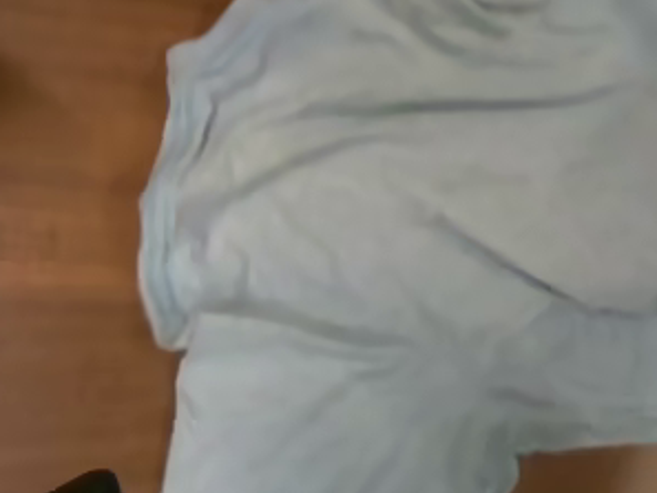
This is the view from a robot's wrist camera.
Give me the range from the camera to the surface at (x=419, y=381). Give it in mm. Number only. 394
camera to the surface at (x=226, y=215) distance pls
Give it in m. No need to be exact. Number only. 0.37
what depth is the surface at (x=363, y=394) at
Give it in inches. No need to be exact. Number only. 15
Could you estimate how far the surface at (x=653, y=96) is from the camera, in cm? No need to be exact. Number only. 46
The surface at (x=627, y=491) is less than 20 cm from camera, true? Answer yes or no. No.
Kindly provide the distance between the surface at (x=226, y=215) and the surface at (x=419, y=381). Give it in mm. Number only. 135
